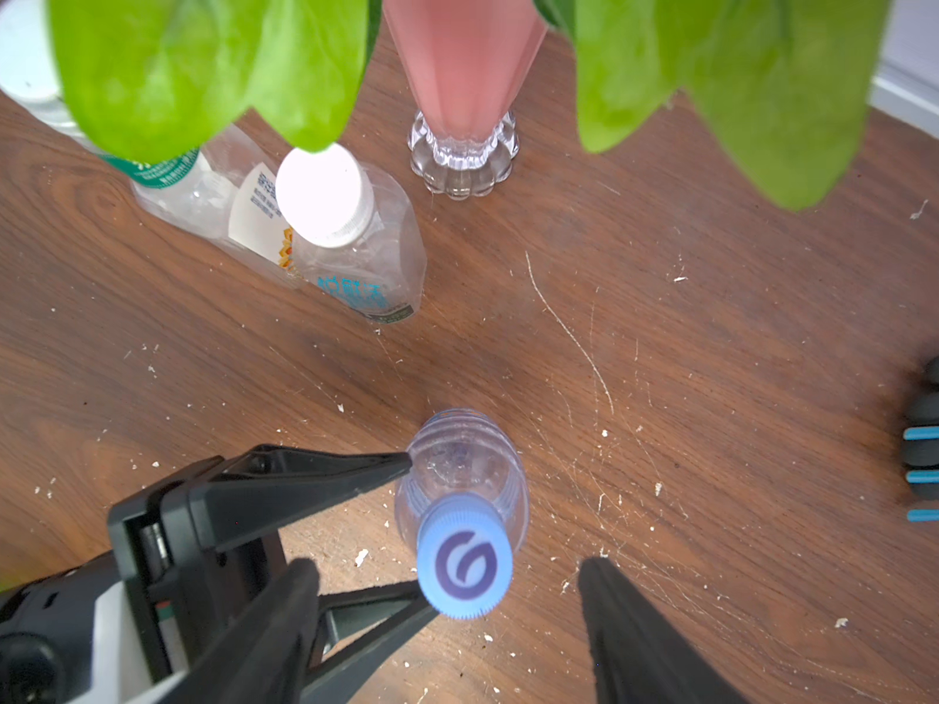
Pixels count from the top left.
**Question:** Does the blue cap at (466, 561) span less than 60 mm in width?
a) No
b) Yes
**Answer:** b) Yes

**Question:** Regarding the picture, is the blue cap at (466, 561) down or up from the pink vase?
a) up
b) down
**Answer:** b) down

